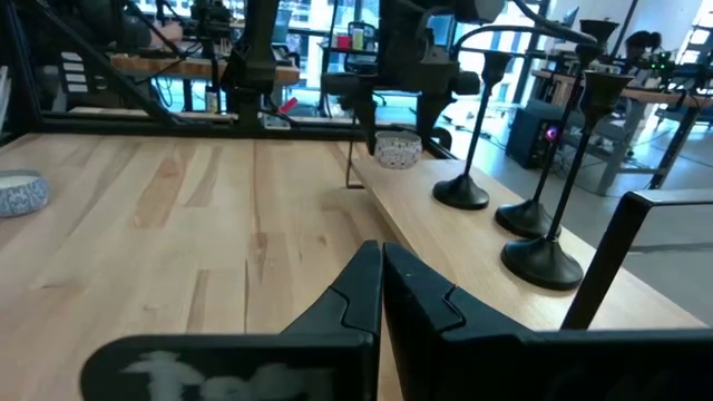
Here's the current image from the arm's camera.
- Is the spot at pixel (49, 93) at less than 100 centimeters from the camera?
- yes
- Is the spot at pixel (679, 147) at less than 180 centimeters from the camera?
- no
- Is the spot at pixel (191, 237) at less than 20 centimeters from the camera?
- no
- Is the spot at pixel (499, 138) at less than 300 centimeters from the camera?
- no
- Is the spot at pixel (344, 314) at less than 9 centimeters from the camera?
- yes
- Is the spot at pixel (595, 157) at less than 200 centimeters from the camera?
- no
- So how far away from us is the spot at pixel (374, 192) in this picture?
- 43.5 centimeters
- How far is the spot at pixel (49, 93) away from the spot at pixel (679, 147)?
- 400.4 centimeters
